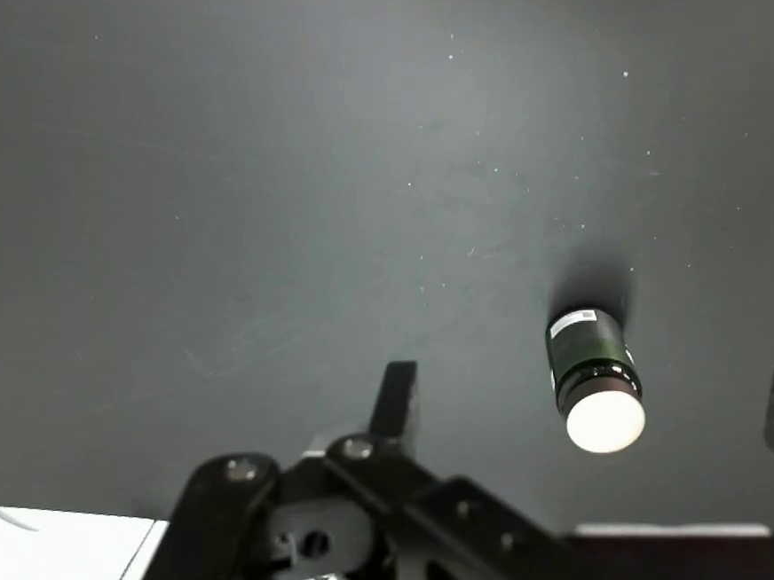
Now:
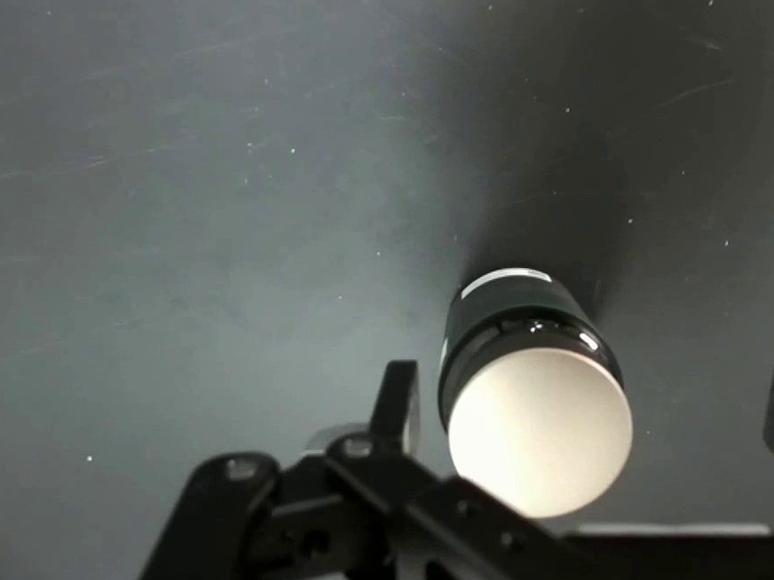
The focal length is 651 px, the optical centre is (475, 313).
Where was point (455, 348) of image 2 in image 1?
[560, 384]
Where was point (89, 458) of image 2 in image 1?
hidden
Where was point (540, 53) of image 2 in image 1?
[561, 203]
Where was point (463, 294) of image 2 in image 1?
[553, 333]
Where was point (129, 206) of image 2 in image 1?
[372, 328]
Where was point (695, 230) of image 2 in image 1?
[669, 261]
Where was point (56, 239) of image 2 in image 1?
[342, 352]
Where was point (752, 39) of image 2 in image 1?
[676, 162]
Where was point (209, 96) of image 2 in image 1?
[397, 270]
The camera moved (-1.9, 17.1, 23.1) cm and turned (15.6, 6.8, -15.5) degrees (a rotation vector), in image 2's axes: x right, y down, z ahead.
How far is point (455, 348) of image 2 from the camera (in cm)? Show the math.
Same point in image 1: (560, 384)
Lens distortion: small
Without the rotation = (560, 384) rotated by (-15.6, -6.8, 15.5) degrees = (438, 582)
Disparity in y = 582 - 348 = 234 px
Pixels from centre = 582 - 313 = 269 px
Depth = (focal length * move down - pixels from centre * move ahead) / disparity = (651 * 17.1 - 269 * 23.1) / 234 = (11132.1 - 6213.9) / 234 = 4918.2 / 234 = 21.0 cm
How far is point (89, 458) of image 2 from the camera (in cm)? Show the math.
Same point in image 1: hidden, so can't triangulate
Depth: about 31.6 cm
